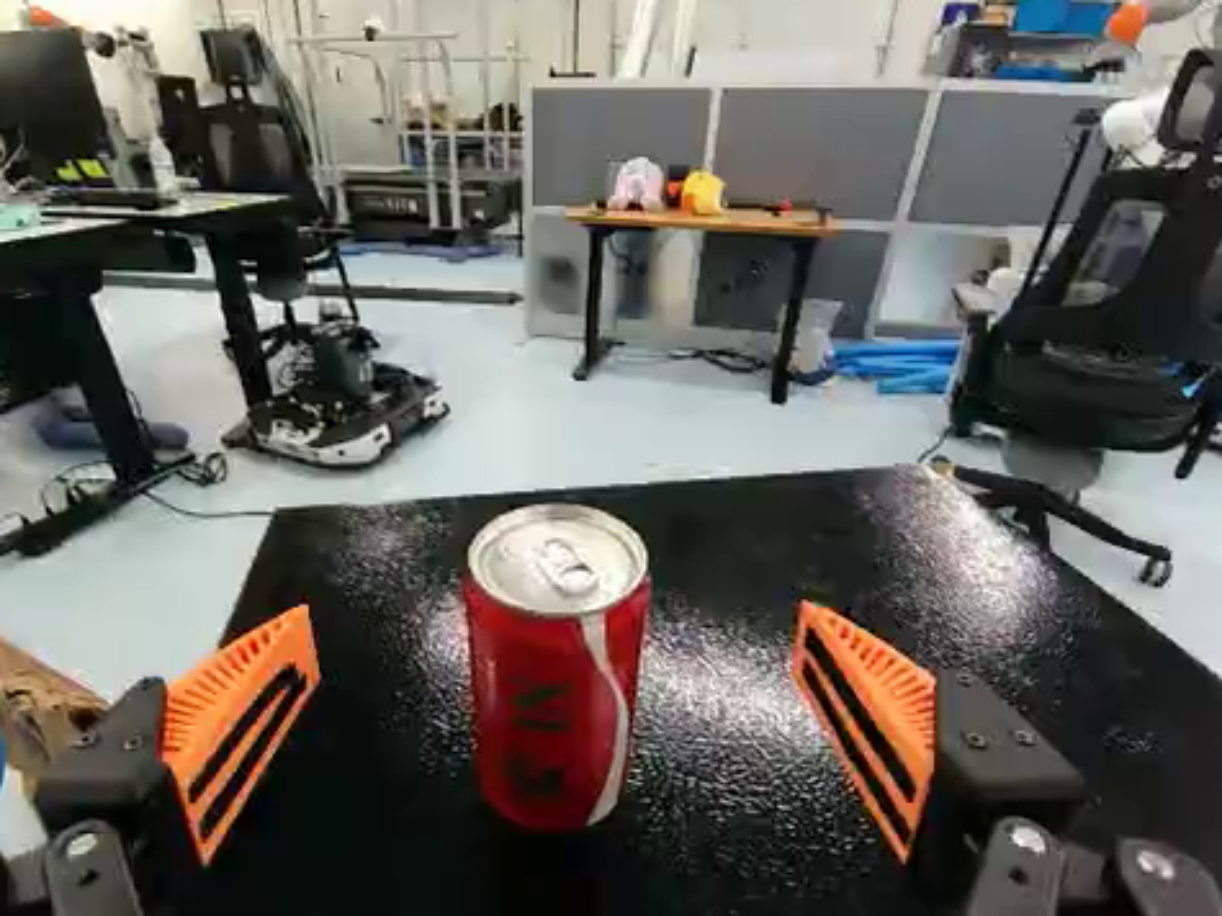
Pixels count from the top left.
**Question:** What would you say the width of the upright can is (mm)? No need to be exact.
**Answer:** Around 53mm across.

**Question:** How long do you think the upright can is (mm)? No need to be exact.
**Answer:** Roughly 115mm at its longest.

